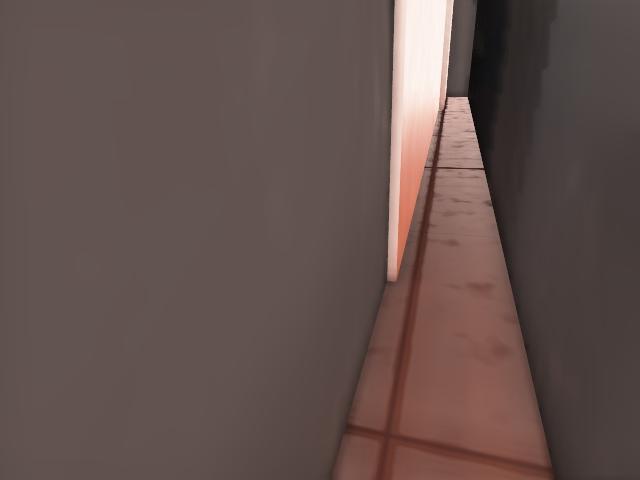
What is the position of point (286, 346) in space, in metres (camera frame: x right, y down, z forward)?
(-0.013, 0.040, 0.151)

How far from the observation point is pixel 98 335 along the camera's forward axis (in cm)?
6.5

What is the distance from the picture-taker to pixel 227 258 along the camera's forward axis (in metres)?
0.10

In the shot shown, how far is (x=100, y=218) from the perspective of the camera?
6.3cm

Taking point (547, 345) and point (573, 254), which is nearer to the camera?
point (573, 254)

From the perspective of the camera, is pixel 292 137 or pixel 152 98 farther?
pixel 292 137

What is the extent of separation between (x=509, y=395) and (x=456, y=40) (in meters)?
1.91

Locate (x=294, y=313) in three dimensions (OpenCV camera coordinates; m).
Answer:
(-0.010, 0.029, 0.156)

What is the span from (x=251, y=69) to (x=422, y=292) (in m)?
0.36

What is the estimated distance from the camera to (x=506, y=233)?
1.600 ft

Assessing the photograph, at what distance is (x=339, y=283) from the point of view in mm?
226

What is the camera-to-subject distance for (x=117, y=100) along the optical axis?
0.212 ft

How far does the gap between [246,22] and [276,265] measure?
0.236 ft

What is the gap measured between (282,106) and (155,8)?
6.0cm

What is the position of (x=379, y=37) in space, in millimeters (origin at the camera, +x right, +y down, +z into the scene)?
(42, -143, 283)

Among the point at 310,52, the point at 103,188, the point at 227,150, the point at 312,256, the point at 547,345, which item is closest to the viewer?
the point at 103,188

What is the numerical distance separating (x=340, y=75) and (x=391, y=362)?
237 millimetres

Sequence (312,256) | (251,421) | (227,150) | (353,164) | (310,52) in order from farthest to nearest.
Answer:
(353,164)
(312,256)
(310,52)
(251,421)
(227,150)

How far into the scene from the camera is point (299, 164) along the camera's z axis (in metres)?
0.15

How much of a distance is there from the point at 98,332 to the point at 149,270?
14 mm

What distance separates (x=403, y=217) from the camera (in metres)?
0.47

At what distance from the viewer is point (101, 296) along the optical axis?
65mm

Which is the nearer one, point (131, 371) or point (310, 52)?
point (131, 371)
